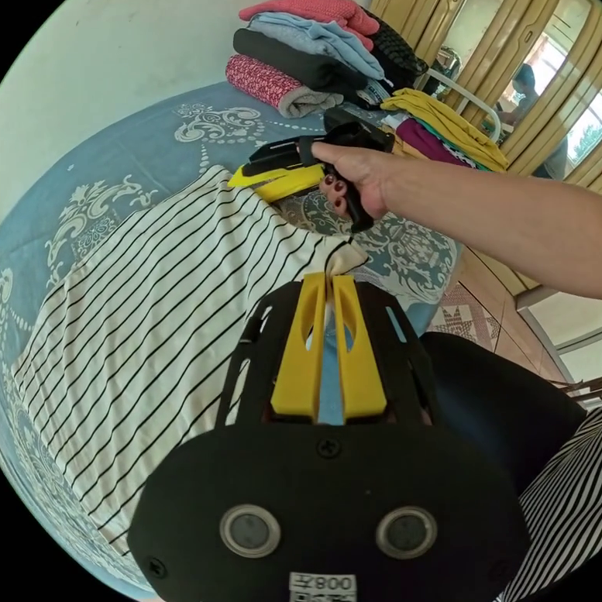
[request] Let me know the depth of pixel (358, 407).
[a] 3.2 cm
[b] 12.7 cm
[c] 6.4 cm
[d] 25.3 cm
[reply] c
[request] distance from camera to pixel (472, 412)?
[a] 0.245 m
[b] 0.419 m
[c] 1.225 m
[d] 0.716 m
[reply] a
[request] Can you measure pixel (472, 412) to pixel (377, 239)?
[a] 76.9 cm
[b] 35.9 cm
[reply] b
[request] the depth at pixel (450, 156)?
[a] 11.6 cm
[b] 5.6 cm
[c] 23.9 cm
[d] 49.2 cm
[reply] d
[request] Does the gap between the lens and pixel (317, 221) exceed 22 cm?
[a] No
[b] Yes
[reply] b
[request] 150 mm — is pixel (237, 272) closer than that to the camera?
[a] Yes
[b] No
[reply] b
